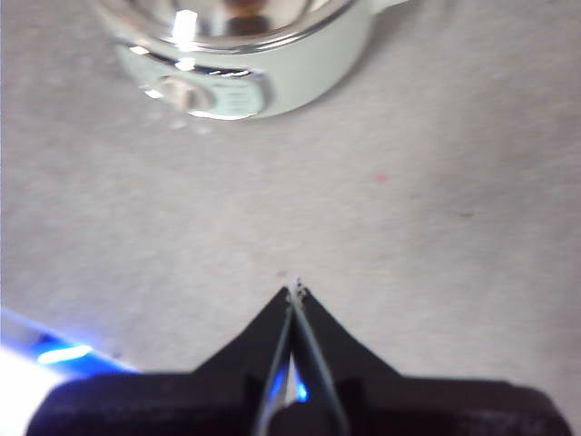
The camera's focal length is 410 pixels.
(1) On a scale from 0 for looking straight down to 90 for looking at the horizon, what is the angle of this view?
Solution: 7°
